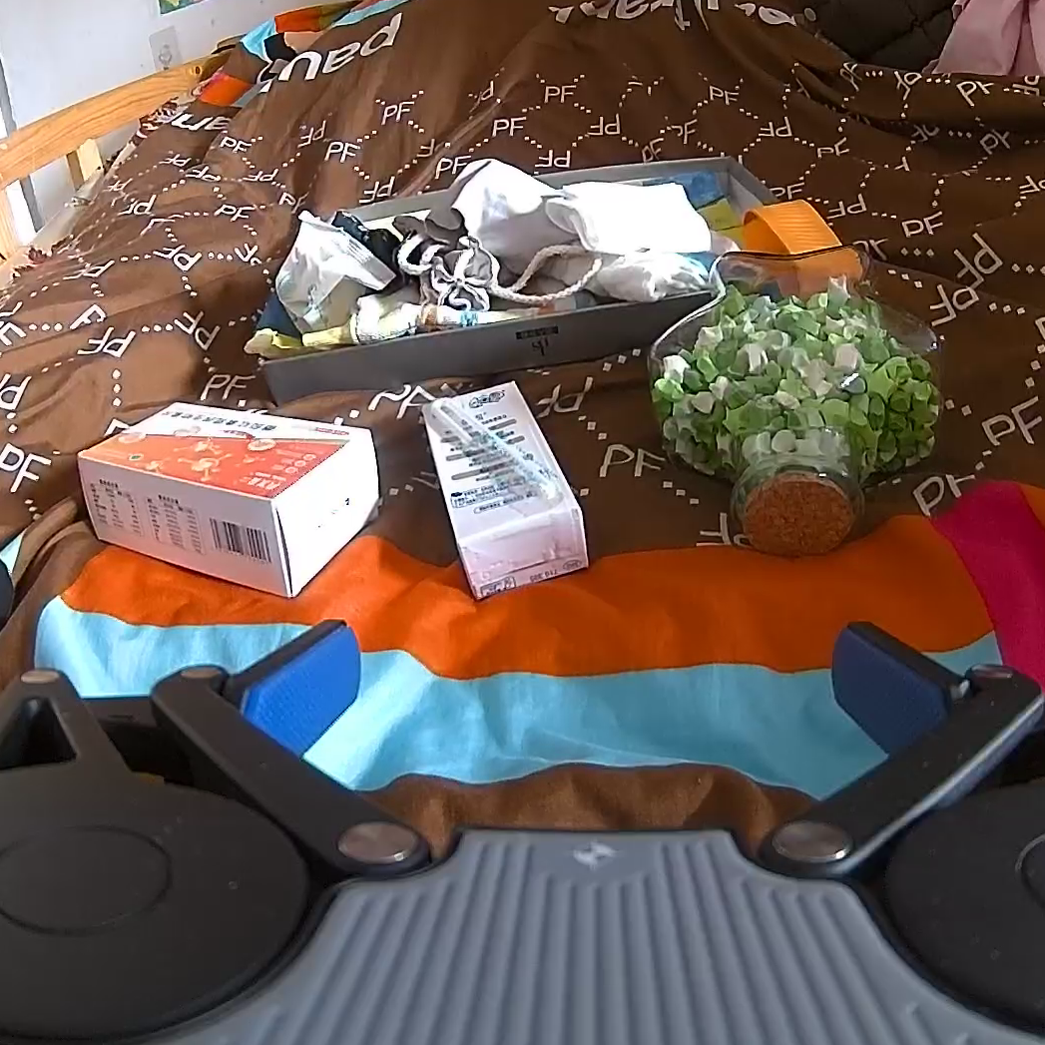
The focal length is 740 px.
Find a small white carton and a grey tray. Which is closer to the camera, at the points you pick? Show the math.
Small white carton: at (508, 494), depth ≈ 31.3 cm
Grey tray: at (427, 364), depth ≈ 41.3 cm
Compare the depths: 31.3 < 41.3
Answer: small white carton
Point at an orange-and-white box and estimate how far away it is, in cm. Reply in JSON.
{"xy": [226, 494], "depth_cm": 26.7}
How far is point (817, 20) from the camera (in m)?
0.841
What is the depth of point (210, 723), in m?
0.068
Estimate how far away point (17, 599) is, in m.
0.261
